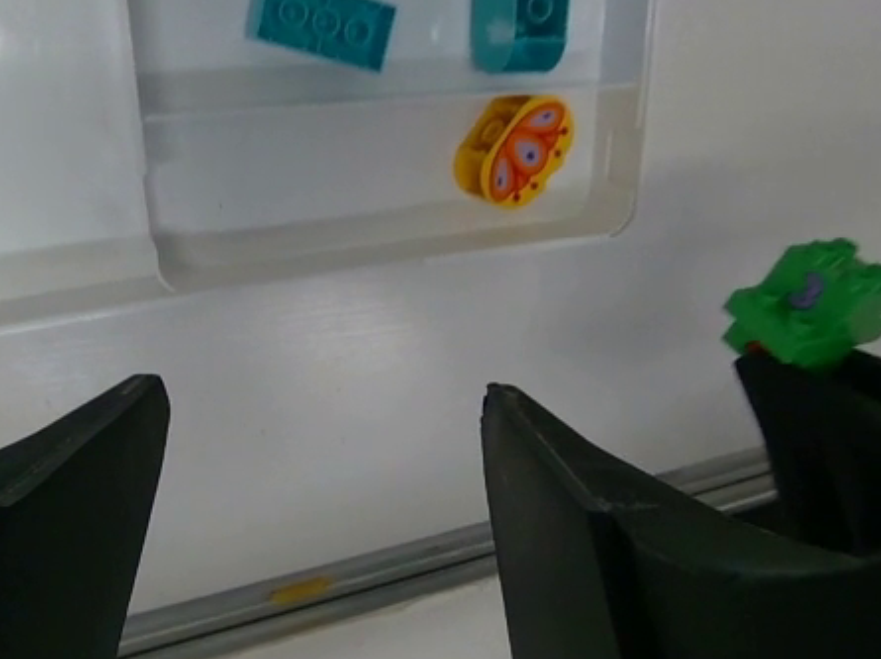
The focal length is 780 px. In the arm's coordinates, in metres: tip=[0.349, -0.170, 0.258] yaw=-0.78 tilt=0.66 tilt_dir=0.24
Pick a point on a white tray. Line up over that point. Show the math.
White tray: pixel (107, 151)
Going straight down, the gripper lands at: (142, 183)
Gap right in the image: about -0.015 m
Gap up in the image: about 0.016 m
Image right, in the arm's axes = (cos(yaw), sin(yaw)) = (cos(-0.78), sin(-0.78)) = (0.711, -0.703)
Image up, in the arm's axes = (-sin(yaw), cos(yaw)) = (0.703, 0.711)
Move = gap right * image right + gap up * image up = -0.015 * (0.711, -0.703) + 0.016 * (0.703, 0.711) = (0.001, 0.022) m
Goal = tip + move = (0.349, -0.170) + (0.001, 0.022) = (0.350, -0.148) m
Distance to move = sqrt(0.001^2 + 0.022^2) = 0.022 m
Lined up before the move (within 0.02 m)? 0.022 >= 0.02, so no
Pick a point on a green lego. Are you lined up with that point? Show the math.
Green lego: pixel (820, 305)
Going straight down, the gripper lands at: (142, 183)
Gap right in the image: about 0.213 m
Gap up in the image: about -0.026 m
Image right, in the arm's axes = (cos(yaw), sin(yaw)) = (cos(-0.78), sin(-0.78)) = (0.711, -0.703)
Image up, in the arm's axes = (-sin(yaw), cos(yaw)) = (0.703, 0.711)
Move = gap right * image right + gap up * image up = 0.213 * (0.711, -0.703) + (-0.026) * (0.703, 0.711) = (0.133, -0.168) m
Goal = tip + move = (0.349, -0.170) + (0.133, -0.168) = (0.482, -0.338) m
Distance to move = sqrt(0.133^2 + (-0.168)^2) = 0.214 m
Lined up (within 0.02 m)? 0.214 >= 0.02, so no
